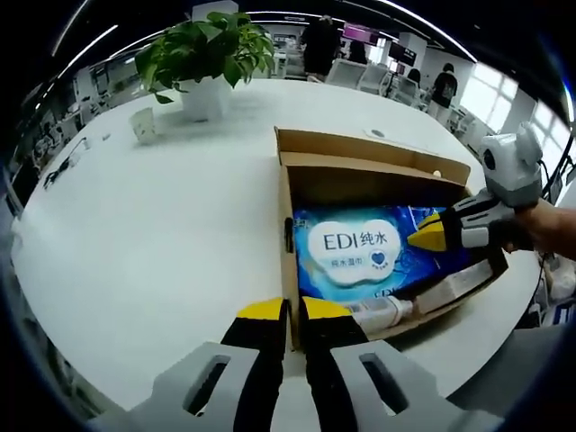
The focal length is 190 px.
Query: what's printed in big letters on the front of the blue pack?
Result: It has "EDI" in big letters followed by Chinese characters.
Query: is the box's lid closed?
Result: No, it's open.
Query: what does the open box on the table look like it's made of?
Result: It looks like brown cardboard.
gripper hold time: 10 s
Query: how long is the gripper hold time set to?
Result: The gripper hold time is 10 s.
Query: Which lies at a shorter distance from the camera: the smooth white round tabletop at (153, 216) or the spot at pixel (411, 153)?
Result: the smooth white round tabletop at (153, 216)
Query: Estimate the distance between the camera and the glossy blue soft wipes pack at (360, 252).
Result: 0.194 m
